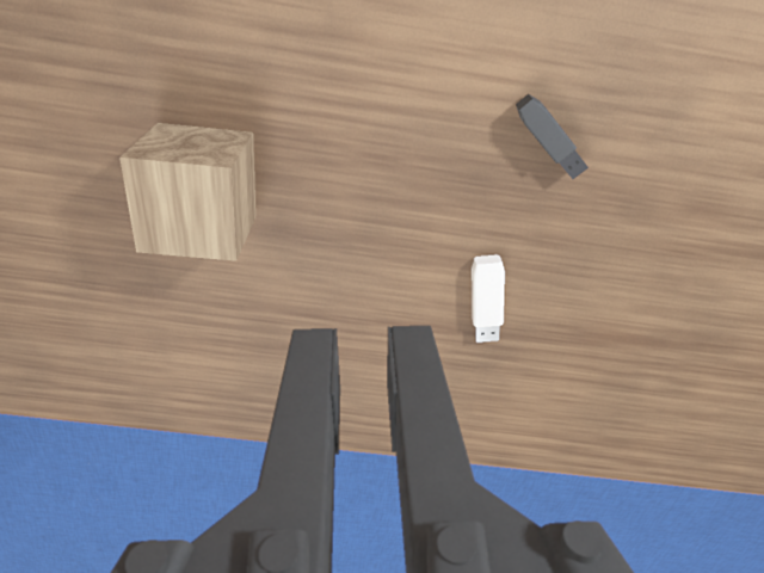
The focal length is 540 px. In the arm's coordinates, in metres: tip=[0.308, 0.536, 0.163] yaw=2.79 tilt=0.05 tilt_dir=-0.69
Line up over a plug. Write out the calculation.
Plug: at (550, 135)
Going straight down, the gripper lands at: (374, 120)
Offset right in the picture ≈ 0.072 m
Offset up in the picture ≈ -0.002 m
Picture right, in the arm's axes = (cos(yaw), sin(yaw)) = (cos(2.79), sin(2.79)) = (-0.939, 0.344)
Picture up, in the arm's axes = (-sin(yaw), cos(yaw)) = (-0.344, -0.939)
Move = offset right · picture right + offset up · picture up = 0.072 · (-0.939, 0.344) + (-0.002) · (-0.344, -0.939) = (-0.067, 0.027) m
Goal = tip + move = (0.308, 0.536) + (-0.067, 0.027) = (0.241, 0.563) m
Distance to move = √((-0.067)² + 0.027²) = 0.072 m
Lined up already (within 0.02 m)? 0.072 ≥ 0.02, so no
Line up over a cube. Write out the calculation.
Cube: at (191, 191)
Going straight down, the gripper lands at: (374, 120)
Offset right in the picture ≈ -0.068 m
Offset up in the picture ≈ -0.014 m
Picture right, in the arm's axes = (cos(yaw), sin(yaw)) = (cos(2.79), sin(2.79)) = (-0.939, 0.344)
Picture up, in the arm's axes = (-sin(yaw), cos(yaw)) = (-0.344, -0.939)
Move = offset right · picture right + offset up · picture up = -0.068 · (-0.939, 0.344) + (-0.014) · (-0.344, -0.939) = (0.069, -0.010) m
Goal = tip + move = (0.308, 0.536) + (0.069, -0.010) = (0.377, 0.526) m
Distance to move = √(0.069² + (-0.010)²) = 0.070 m
Lined up already (within 0.02 m)? 0.070 ≥ 0.02, so no
